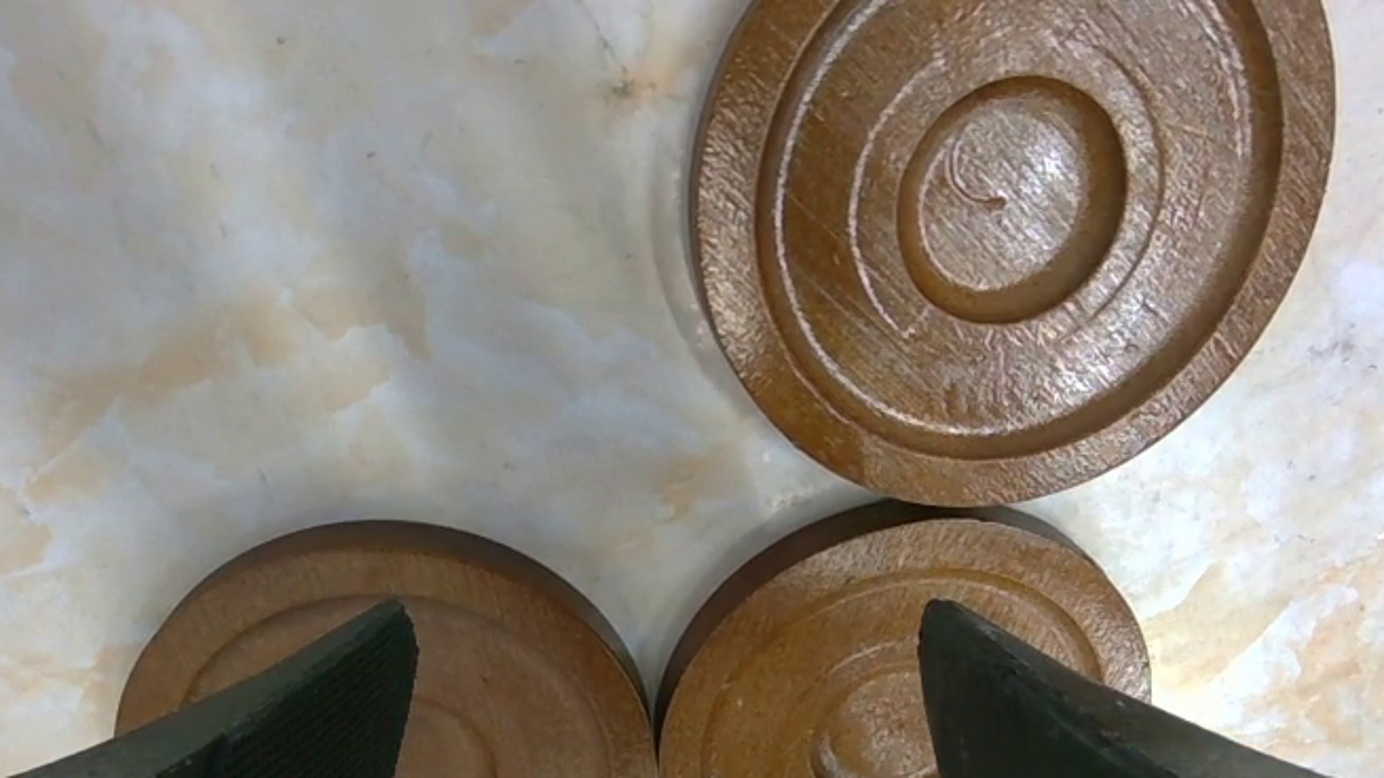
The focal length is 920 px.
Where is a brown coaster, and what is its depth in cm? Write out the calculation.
Location: (1008, 180)
Endpoints: (696, 252), (1302, 252)
Size in the image = 1302 - 696 = 606 px
Real size: about 10.9 cm
Depth = focal length * real size / size in the image = 920 * 10.9 / 606 = 16.5 cm
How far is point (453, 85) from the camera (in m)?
0.148
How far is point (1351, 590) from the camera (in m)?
0.206
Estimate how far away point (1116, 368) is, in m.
0.169
